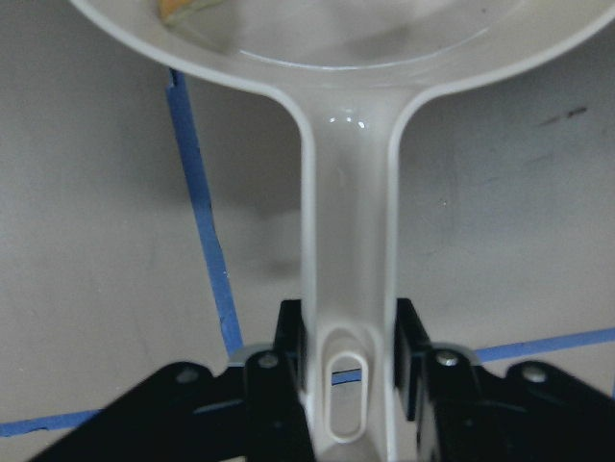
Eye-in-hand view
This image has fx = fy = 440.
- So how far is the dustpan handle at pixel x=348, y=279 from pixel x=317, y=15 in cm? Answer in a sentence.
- The estimated distance from pixel x=317, y=15 to the dustpan handle at pixel x=348, y=279 is 11.0 centimeters.
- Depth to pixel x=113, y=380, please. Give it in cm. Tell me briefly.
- From the lens, pixel x=113, y=380 is about 24.7 centimeters away.
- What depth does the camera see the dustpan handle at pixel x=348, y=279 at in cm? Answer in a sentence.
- The camera is separated from the dustpan handle at pixel x=348, y=279 by 16.0 centimeters.
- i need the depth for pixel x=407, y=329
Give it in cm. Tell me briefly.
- The image puts pixel x=407, y=329 at a depth of 13.1 centimeters.
